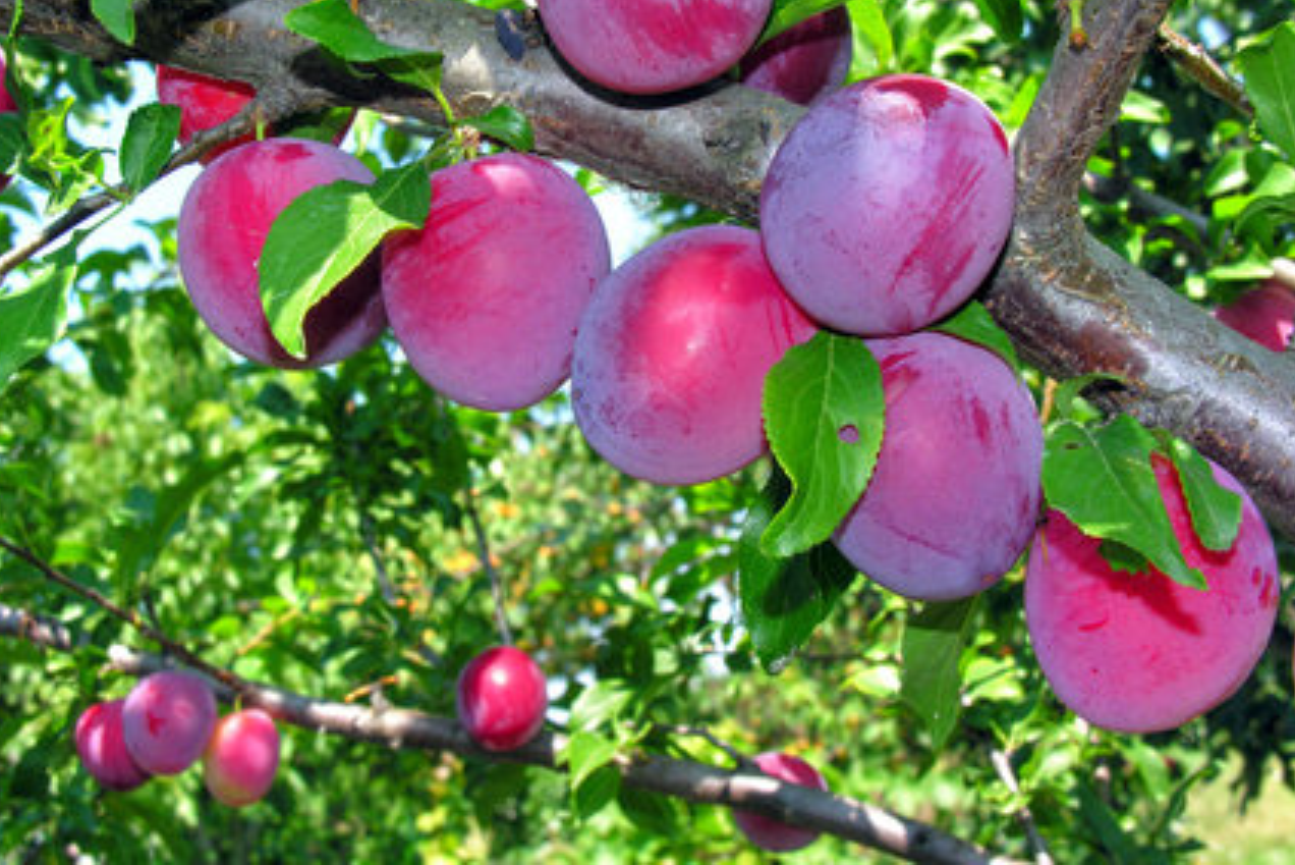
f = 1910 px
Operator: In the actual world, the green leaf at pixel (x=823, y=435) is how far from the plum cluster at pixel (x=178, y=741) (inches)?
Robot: 20.0 inches
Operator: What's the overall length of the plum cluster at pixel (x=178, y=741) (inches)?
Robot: 3.4 inches
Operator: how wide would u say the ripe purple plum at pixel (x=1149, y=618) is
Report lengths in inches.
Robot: 2.0 inches
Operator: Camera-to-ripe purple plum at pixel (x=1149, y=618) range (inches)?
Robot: 15.7 inches
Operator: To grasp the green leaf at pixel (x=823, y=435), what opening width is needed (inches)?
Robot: 0.8 inches
